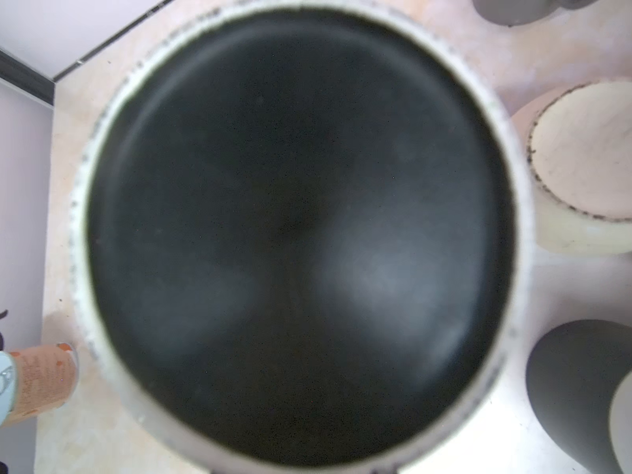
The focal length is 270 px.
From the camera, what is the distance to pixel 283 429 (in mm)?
50

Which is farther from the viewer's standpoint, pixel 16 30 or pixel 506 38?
pixel 16 30

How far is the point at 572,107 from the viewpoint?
13.9 cm

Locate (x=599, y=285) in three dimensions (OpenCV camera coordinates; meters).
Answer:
(0.200, 0.032, 0.202)

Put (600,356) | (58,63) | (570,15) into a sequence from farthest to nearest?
1. (58,63)
2. (570,15)
3. (600,356)

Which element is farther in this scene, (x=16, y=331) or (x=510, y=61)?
(x=16, y=331)

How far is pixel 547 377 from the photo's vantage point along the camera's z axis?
18.6cm

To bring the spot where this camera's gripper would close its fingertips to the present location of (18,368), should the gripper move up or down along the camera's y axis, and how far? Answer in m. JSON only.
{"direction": "down", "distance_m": 0.088}

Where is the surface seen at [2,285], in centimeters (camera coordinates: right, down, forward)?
(-47.8, 6.9, 37.6)

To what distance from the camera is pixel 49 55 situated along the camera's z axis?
45.2 centimetres

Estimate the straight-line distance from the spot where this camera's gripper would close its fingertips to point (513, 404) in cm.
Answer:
19.5

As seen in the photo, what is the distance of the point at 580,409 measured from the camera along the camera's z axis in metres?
0.156

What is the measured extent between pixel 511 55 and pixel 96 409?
22.13 inches

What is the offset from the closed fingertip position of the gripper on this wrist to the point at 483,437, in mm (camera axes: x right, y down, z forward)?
(127, 89, 110)

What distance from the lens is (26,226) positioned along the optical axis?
0.416 meters

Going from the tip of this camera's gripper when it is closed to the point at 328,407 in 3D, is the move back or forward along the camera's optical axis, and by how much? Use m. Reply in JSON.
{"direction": "back", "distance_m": 0.044}

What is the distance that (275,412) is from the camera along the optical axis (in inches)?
2.01

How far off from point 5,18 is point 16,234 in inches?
13.10

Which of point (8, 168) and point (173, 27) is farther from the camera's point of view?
point (8, 168)

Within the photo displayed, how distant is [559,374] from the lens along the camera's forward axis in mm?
178

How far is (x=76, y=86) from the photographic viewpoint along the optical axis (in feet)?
1.433

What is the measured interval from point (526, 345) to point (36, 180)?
0.721m

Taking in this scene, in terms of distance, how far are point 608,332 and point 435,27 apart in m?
0.277

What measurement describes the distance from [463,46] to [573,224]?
20.8cm

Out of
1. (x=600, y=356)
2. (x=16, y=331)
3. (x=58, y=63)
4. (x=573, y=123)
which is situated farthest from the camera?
(x=58, y=63)

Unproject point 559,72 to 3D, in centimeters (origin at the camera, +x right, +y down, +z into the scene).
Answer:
(20.6, -13.1, 23.1)

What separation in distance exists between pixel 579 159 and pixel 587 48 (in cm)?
17.5
